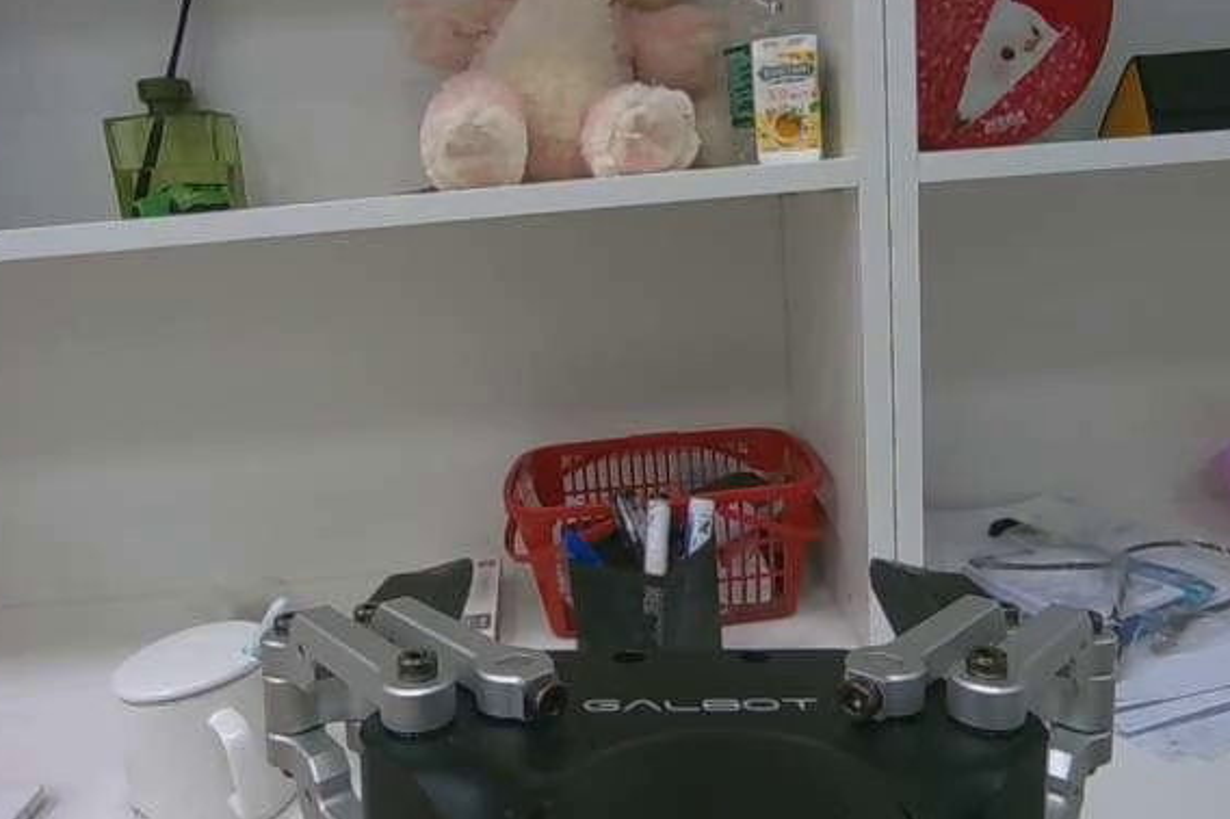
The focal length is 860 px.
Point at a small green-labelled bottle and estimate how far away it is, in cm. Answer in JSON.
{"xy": [176, 157], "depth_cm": 70.0}
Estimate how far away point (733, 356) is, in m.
0.793
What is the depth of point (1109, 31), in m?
0.696
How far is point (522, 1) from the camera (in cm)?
63.6
